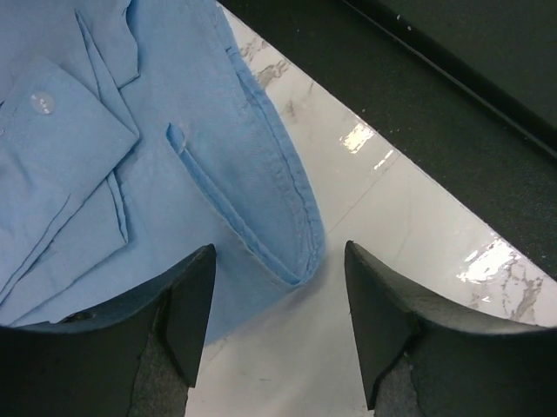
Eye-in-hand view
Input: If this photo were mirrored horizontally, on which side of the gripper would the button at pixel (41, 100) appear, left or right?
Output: right
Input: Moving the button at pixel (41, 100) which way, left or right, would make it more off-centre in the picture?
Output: left
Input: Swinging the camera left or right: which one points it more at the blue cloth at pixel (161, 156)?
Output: left
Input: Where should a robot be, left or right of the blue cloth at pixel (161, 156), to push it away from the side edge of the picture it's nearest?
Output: left
